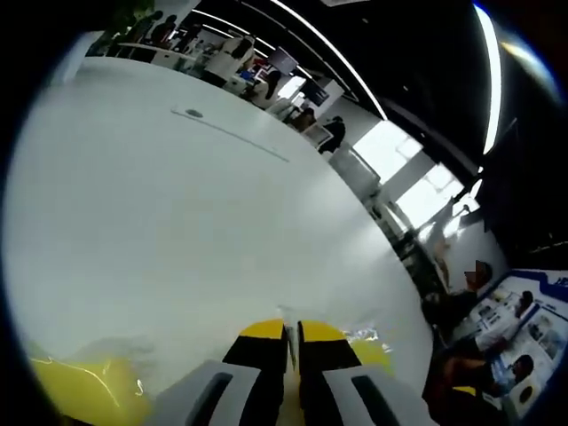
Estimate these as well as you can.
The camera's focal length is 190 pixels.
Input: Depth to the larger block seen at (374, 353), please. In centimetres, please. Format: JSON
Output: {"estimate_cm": 11.3}
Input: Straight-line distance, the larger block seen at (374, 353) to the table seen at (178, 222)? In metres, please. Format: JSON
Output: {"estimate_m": 0.185}
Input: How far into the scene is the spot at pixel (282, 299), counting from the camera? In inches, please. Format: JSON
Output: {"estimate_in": 6.1}
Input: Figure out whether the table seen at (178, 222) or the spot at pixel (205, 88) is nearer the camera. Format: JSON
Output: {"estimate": "table seen at (178, 222)"}
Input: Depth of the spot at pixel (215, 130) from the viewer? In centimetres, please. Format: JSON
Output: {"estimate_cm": 28.5}
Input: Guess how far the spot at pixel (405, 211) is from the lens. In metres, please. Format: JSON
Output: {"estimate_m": 3.926}
